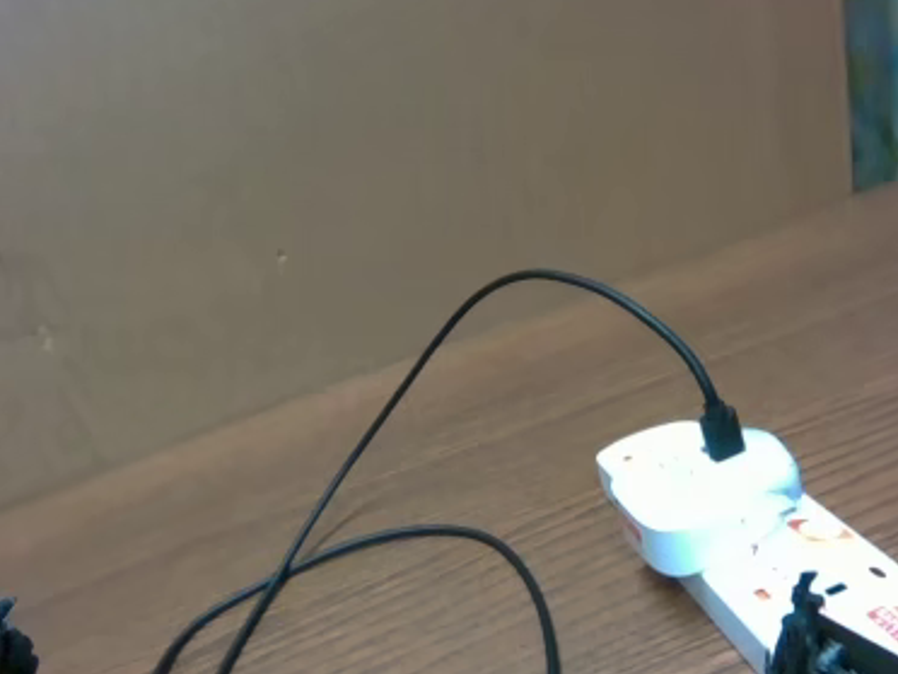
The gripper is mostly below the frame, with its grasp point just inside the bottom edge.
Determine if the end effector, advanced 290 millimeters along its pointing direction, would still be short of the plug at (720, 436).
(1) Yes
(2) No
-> (2)
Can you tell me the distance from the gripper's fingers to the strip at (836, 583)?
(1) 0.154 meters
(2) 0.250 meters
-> (2)
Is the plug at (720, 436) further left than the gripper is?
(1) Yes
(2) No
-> (2)
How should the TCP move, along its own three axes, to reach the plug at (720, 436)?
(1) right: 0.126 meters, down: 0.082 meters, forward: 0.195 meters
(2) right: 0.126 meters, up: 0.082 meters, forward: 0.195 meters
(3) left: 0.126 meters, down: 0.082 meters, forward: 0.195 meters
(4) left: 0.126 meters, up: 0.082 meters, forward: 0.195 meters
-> (1)
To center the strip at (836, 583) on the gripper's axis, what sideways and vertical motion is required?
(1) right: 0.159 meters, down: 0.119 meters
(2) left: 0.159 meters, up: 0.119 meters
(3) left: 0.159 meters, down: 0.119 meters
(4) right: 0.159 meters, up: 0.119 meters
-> (1)
